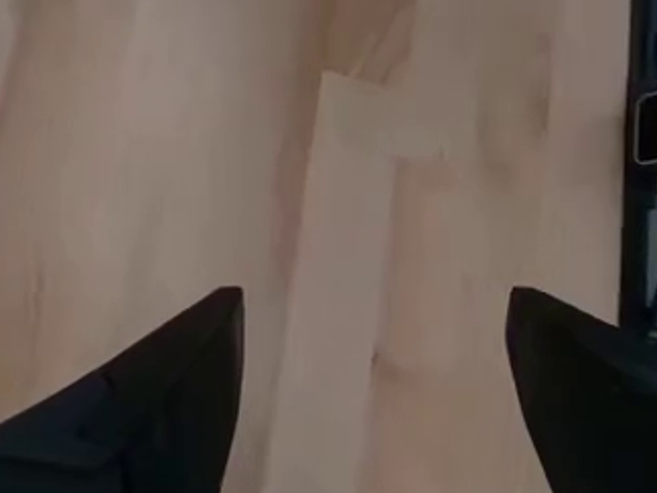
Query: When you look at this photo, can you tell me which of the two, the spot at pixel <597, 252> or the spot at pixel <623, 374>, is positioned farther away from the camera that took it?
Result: The spot at pixel <597, 252>.
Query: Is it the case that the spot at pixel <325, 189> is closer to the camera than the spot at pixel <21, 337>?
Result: Nope.
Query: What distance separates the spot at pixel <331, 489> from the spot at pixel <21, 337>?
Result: 15.1 centimetres.
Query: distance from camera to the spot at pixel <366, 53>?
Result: 33.5 centimetres.
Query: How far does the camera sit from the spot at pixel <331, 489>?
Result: 30.6 centimetres.
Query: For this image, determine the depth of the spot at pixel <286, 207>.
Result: 31.1 centimetres.
